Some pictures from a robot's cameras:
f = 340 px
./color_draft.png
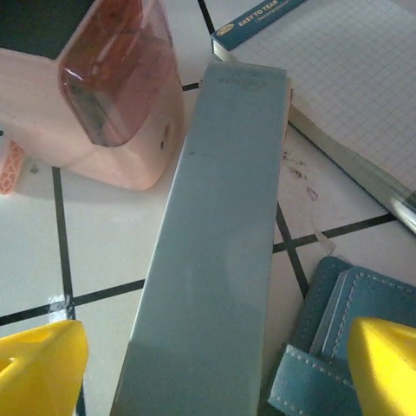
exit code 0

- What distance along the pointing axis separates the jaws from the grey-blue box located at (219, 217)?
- ~2.4 cm
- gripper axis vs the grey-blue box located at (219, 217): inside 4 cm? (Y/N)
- Y
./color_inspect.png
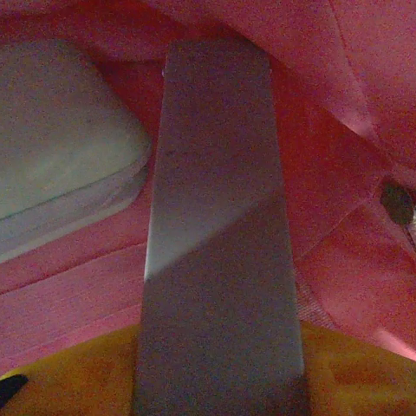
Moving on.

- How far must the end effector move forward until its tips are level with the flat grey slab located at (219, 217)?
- ~1.0 cm
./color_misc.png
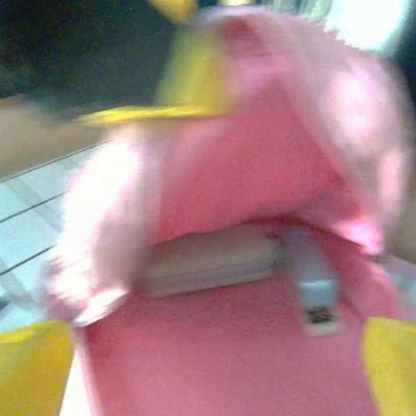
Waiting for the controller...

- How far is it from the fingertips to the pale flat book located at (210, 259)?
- ~23.8 cm
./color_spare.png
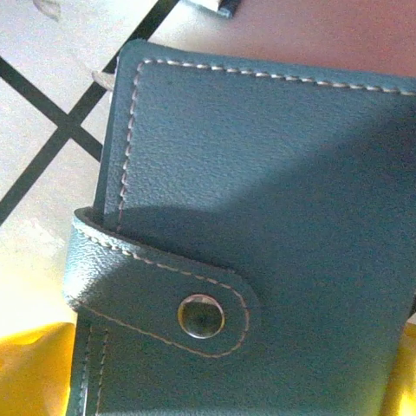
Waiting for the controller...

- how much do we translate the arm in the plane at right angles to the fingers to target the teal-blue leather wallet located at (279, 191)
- right by 1.0 cm, up by 4.8 cm
